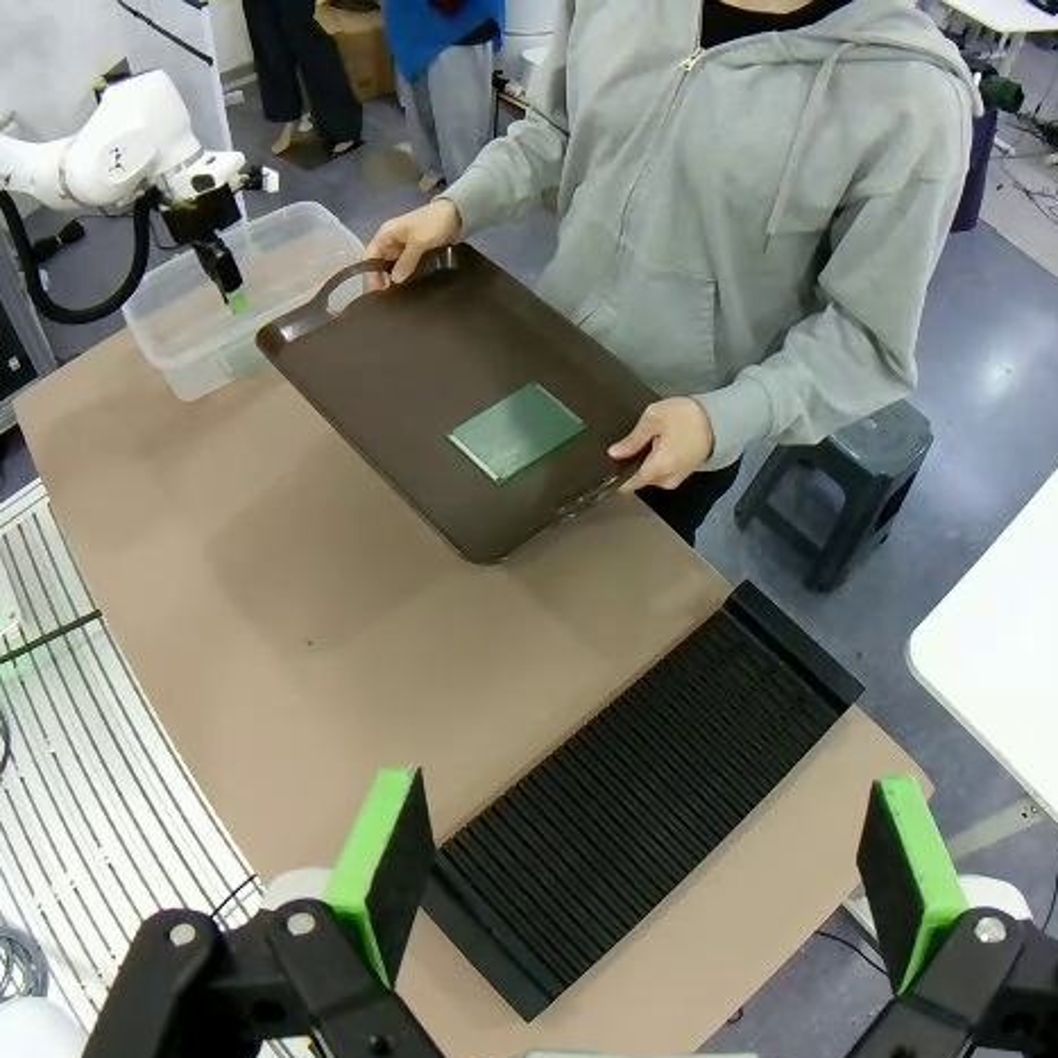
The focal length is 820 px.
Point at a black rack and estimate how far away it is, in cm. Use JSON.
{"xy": [646, 794], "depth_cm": 77.7}
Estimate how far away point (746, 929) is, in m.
0.73
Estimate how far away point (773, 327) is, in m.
0.88
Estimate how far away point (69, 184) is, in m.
0.67
